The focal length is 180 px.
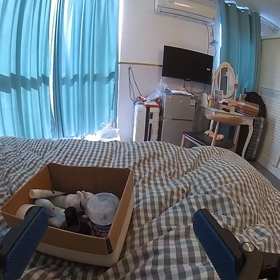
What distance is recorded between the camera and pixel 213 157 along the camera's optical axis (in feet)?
2.22

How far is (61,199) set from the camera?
0.38 meters

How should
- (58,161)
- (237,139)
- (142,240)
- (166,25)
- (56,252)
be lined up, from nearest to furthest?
(56,252)
(142,240)
(58,161)
(237,139)
(166,25)

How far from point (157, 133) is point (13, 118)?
1575 millimetres

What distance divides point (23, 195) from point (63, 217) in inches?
4.02

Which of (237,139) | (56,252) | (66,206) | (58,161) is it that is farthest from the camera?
(237,139)

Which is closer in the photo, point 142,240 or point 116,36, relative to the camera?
point 142,240

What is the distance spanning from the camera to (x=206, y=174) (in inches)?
19.57

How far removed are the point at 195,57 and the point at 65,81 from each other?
183.7cm

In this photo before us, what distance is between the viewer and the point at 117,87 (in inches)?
91.95

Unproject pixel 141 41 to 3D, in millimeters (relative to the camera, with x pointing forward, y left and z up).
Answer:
(2111, -49, 1325)

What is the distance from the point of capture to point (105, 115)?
250.8 centimetres

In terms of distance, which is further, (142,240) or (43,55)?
(43,55)

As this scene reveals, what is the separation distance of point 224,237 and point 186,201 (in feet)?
1.04

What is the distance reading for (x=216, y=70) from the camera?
7.350 feet

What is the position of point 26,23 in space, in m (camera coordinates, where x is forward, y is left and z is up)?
(1.198, 1.078, 1.221)

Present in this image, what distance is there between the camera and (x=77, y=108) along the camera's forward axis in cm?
239.2

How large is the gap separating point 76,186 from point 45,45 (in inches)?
85.00

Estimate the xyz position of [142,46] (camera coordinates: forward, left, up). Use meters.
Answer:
(2.135, -0.069, 1.262)

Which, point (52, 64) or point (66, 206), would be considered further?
point (52, 64)

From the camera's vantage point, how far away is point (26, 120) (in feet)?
5.01

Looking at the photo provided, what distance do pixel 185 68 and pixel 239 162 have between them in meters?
1.92

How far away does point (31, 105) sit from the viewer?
1.61m
